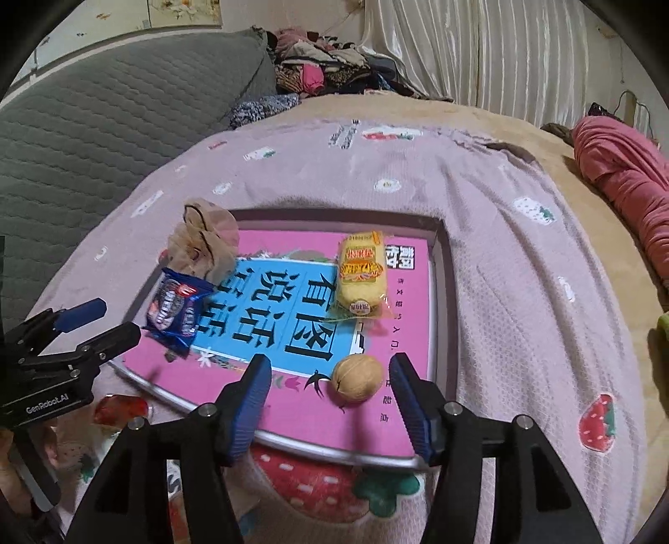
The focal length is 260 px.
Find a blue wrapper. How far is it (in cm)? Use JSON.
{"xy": [175, 309], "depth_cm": 20.5}
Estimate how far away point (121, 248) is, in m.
0.33
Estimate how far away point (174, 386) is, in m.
0.18
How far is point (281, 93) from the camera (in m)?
1.18
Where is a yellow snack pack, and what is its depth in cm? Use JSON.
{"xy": [363, 280], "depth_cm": 19.9}
